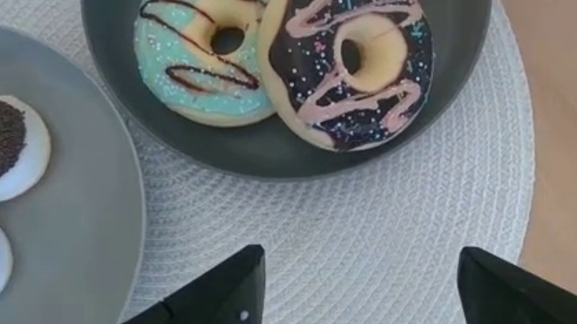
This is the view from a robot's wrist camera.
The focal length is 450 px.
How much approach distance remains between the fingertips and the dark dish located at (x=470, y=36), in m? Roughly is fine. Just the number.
0.14
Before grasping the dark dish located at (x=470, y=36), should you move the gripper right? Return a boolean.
true
